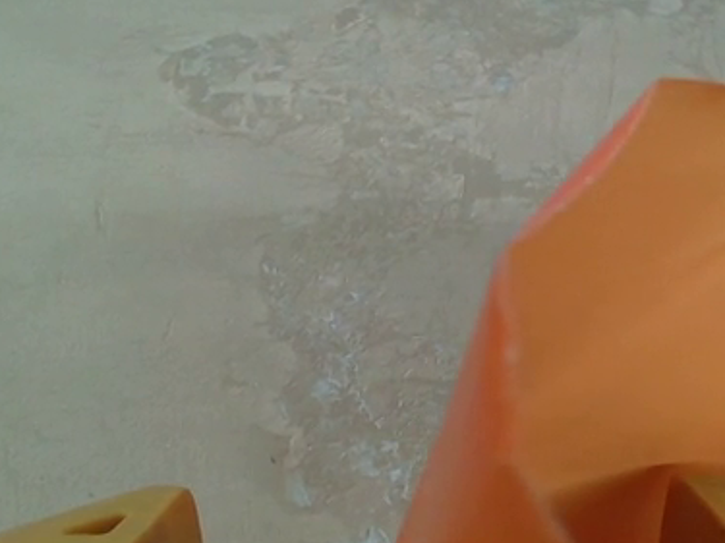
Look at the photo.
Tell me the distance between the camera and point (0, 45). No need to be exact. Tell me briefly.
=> Roughly 377mm from the viewpoint.
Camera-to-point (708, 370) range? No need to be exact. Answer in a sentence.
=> It's roughly 87mm from the lens.
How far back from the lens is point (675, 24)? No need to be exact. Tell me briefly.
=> 470mm or so.
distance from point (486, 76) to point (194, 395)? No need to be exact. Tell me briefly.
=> Roughly 240mm in a straight line.
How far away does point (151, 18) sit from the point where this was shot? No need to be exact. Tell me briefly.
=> Estimated at 405mm.
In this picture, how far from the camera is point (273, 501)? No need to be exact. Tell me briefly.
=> Roughly 248mm from the viewpoint.
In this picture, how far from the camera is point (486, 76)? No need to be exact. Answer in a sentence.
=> It's 407mm away.
